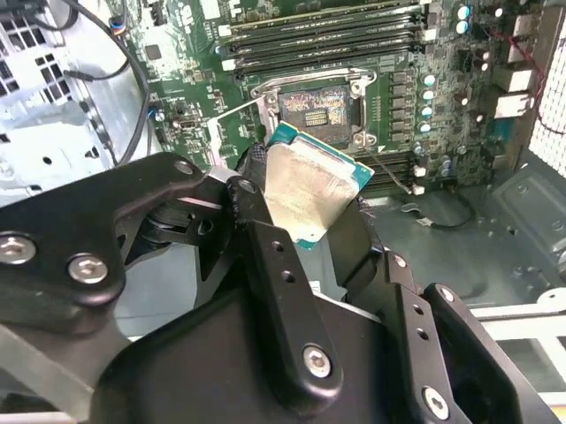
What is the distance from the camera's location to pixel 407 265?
12.0 centimetres

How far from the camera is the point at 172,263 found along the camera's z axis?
31.9 cm

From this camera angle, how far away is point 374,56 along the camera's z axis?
27.1 cm

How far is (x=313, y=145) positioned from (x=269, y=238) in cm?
6.3

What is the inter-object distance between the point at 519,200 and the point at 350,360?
9.98 inches

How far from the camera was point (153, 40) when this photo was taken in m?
0.27

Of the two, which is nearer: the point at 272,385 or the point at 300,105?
the point at 272,385

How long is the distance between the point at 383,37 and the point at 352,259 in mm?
205

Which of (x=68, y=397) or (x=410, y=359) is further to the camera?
(x=410, y=359)

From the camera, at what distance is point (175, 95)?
29.4cm

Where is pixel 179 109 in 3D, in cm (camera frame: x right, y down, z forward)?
(-8.7, -8.7, 29.8)

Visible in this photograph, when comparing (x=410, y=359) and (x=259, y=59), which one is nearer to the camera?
(x=410, y=359)

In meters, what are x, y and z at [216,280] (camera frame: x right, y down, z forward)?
(-0.018, 0.019, 0.097)

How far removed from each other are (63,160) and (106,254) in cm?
21.4

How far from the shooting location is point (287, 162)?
0.14m

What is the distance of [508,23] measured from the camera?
0.25m

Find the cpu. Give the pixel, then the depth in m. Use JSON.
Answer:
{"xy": [309, 189], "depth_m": 0.148}

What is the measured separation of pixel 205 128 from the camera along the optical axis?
1.022ft
